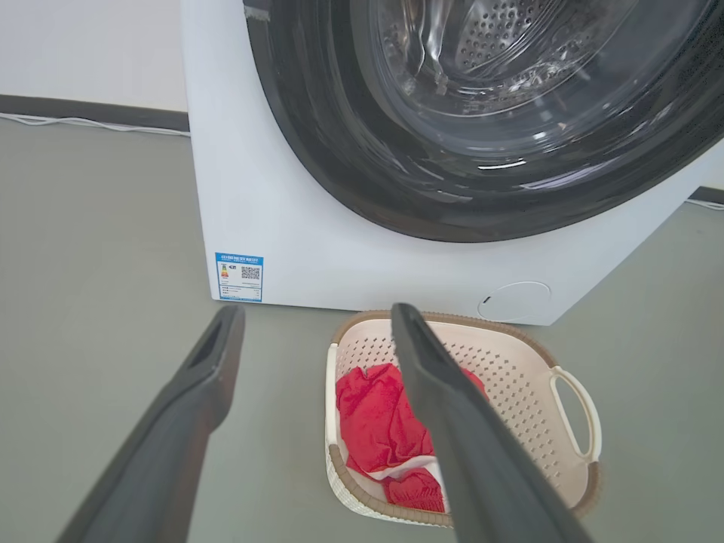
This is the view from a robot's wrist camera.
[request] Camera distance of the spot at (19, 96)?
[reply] The camera is 87.3cm from the spot at (19, 96).
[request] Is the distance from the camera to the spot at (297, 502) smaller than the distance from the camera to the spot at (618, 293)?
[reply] yes
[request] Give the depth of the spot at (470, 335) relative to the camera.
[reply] About 52.3cm.
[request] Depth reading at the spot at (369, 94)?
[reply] Its depth is about 34.4cm.
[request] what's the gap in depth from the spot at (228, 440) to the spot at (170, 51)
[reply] It's 34.3cm deeper.
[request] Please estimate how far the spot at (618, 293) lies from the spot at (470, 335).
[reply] It's about 49.3cm.
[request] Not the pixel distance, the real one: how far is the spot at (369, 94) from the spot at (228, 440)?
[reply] 45.5cm or so.
